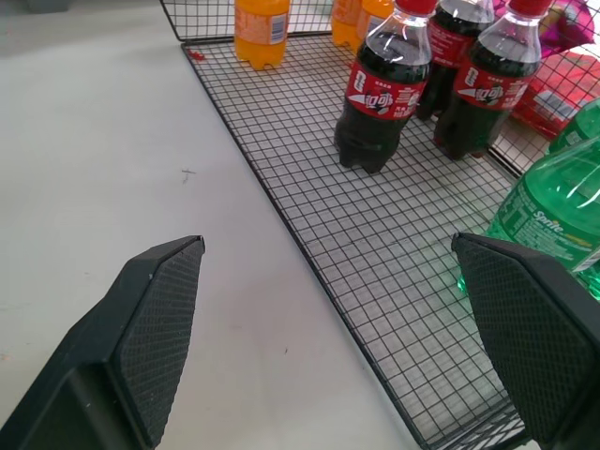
How far back from the lens is the spot at (461,376)? (Unit: centimetres) Round it. Format: JSON Answer: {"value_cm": 24}
Distance of the spot at (263,18) from the lens? (Unit: centimetres) Round it. Format: JSON Answer: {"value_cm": 40}
Which has the larger distance to the camera, the spot at (412,373) or the spot at (498,353)? Format: JSON Answer: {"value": "spot at (412,373)"}
The spot at (298,141) closer than the spot at (91,262)? Format: JSON Answer: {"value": false}
How much distance separates the camera from the spot at (487,116)? (Unit: centimetres) Round it. Format: JSON Answer: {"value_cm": 34}
